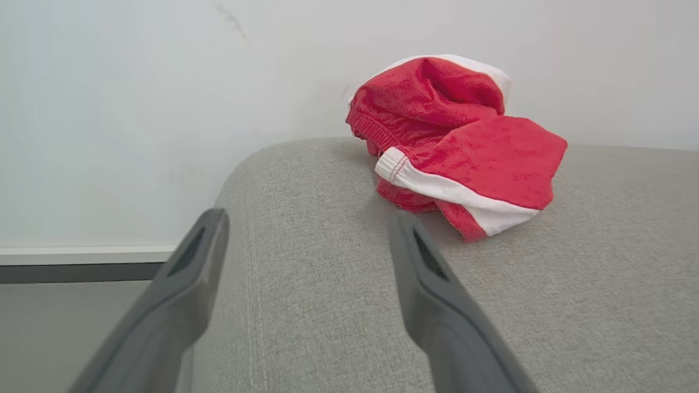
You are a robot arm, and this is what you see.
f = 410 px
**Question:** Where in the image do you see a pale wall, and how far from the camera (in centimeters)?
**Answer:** 31,29, 43.4 cm

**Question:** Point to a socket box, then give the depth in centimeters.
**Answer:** No socket box in this image.

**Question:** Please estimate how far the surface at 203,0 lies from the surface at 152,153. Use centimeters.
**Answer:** 22.0

